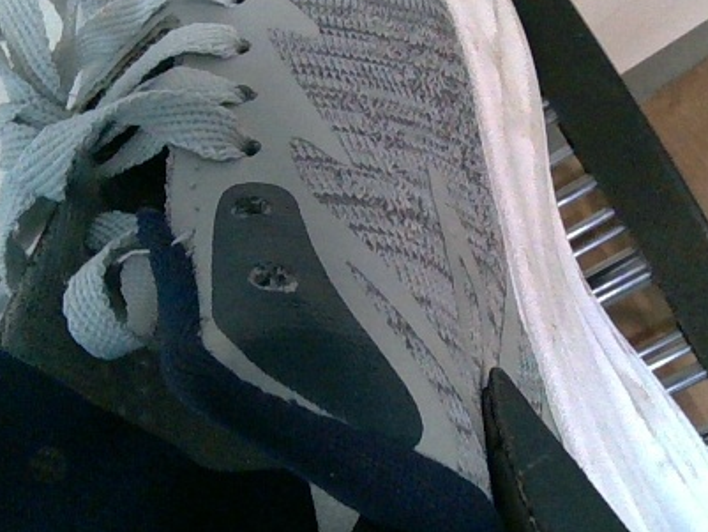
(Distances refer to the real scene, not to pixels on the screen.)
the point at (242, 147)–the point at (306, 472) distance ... 1.9in
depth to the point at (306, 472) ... 2.7in
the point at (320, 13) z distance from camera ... 4.8in
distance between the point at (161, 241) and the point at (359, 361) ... 1.2in
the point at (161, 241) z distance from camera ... 3.5in
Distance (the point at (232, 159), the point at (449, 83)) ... 1.9in
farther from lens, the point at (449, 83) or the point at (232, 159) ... the point at (449, 83)
